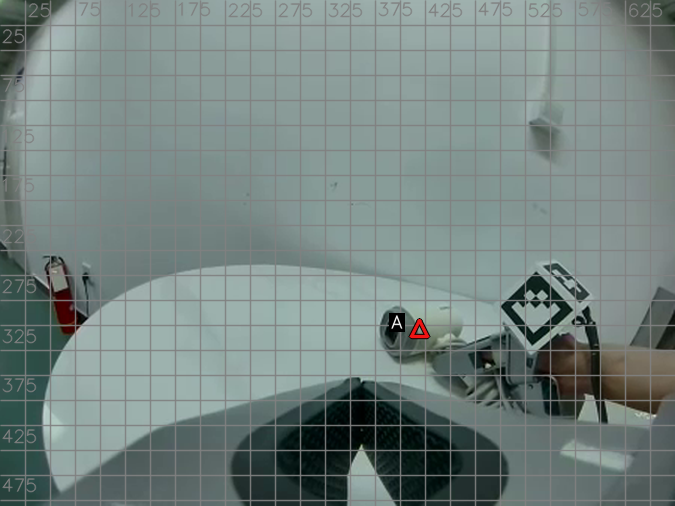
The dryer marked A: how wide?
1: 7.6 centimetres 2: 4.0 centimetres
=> 1
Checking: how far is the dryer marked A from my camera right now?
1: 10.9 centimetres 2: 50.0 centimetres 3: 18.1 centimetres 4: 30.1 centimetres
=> 4
